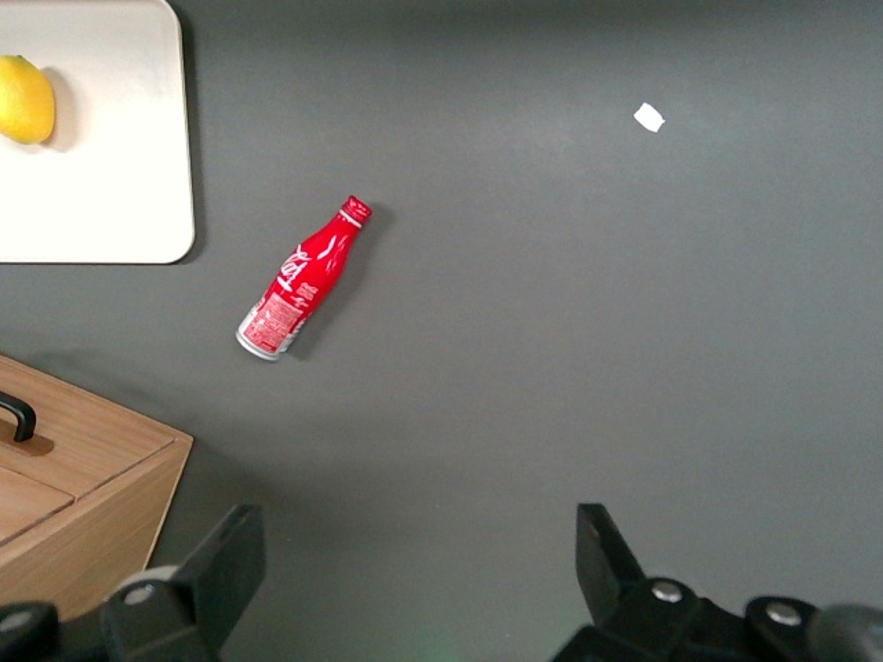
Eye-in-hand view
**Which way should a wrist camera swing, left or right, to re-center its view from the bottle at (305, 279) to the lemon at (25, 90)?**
left

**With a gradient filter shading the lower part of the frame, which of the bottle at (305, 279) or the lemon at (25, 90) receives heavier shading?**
the bottle

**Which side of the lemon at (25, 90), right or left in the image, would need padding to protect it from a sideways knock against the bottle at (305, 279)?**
right

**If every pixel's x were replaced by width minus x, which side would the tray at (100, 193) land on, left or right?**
right

